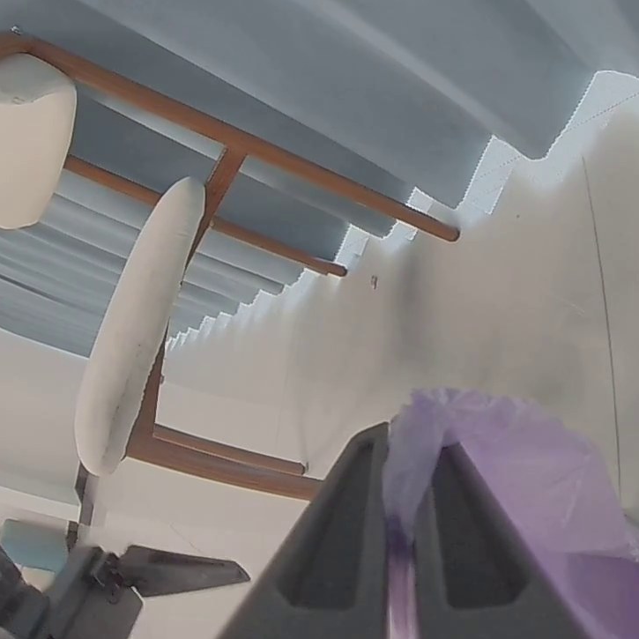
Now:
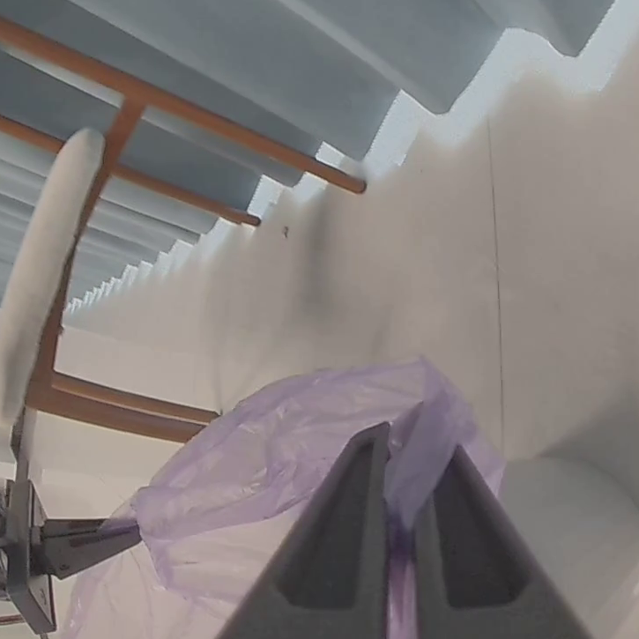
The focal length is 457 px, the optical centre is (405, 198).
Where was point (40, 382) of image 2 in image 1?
[142, 431]
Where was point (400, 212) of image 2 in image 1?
[496, 259]
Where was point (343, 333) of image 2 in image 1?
[440, 383]
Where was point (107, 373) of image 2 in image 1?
[192, 423]
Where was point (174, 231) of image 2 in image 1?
[258, 282]
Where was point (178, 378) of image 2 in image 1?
[260, 428]
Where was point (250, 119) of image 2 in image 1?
[343, 169]
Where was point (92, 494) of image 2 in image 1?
[158, 538]
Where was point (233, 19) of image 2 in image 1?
[329, 72]
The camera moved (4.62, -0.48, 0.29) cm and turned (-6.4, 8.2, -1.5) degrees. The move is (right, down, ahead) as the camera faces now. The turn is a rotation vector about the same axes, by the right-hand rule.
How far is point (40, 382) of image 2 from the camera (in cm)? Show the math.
In image 1: (142, 431)
Lens distortion: too large to triangulate
Depth by eye ~ 37.4 cm
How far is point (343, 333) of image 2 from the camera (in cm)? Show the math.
In image 1: (440, 383)
Lens distortion: too large to triangulate
Depth by eye ~ 69.1 cm
